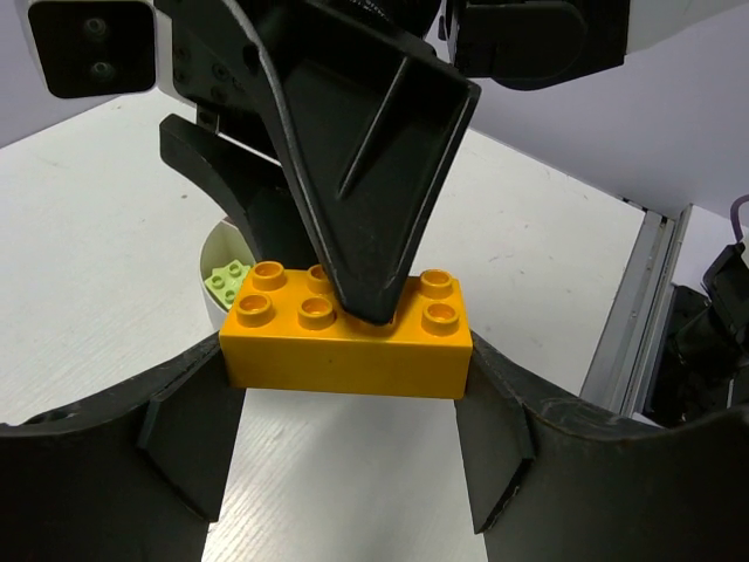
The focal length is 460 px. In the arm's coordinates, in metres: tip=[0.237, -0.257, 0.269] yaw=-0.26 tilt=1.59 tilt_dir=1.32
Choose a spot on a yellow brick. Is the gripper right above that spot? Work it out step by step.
Yellow brick: pixel (352, 344)
Where the gripper would land: (349, 337)
Offset right in the picture ~ -0.002 m
Offset up in the picture ~ -0.021 m
Picture right, in the arm's axes = (cos(yaw), sin(yaw)) = (cos(-0.26), sin(-0.26)) = (0.966, -0.257)
Picture up, in the arm's axes = (-sin(yaw), cos(yaw)) = (0.257, 0.966)
Move = offset right * picture right + offset up * picture up = -0.002 * (0.966, -0.257) + (-0.021) * (0.257, 0.966) = (-0.007, -0.020) m
Target = tip + move = (0.237, -0.257) + (-0.007, -0.020) = (0.230, -0.277) m
Distance to move = sqrt((-0.007)**2 + (-0.020)**2) = 0.021 m
Lined up (within 0.02 m)? 0.021 >= 0.02, so no
